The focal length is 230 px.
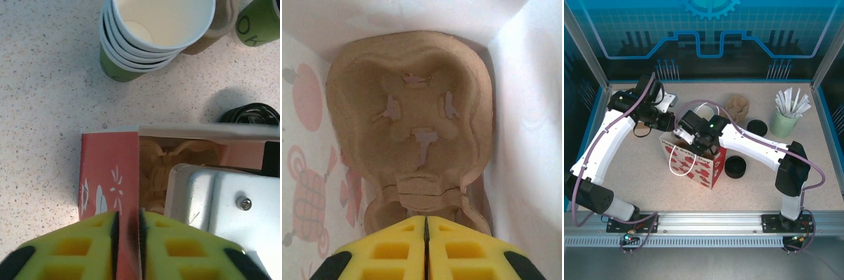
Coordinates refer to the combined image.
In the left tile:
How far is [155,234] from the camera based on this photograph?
0.229 feet

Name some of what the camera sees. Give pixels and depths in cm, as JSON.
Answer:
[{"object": "takeout coffee", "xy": [266, 23], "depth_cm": 32.8}, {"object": "speckled table", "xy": [9, 88], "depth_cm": 30.0}]

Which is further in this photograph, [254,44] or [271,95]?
[271,95]

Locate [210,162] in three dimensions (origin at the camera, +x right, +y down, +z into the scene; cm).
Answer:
(9.4, 2.9, 30.8)

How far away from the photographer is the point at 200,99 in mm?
383

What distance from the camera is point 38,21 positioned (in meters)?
0.309

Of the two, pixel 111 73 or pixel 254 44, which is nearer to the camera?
pixel 111 73

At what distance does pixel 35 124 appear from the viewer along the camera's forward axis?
31.0 cm

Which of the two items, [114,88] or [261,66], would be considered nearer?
[114,88]

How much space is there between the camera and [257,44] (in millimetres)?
381

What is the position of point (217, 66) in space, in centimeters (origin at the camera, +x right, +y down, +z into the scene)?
(13.2, -12.5, 39.2)

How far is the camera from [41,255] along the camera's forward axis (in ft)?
0.189

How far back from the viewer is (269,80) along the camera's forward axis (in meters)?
0.423

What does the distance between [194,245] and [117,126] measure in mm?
284

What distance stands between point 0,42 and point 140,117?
0.222m

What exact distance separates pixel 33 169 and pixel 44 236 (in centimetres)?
27.2

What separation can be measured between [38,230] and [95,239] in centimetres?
29.6

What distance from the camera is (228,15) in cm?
28.3
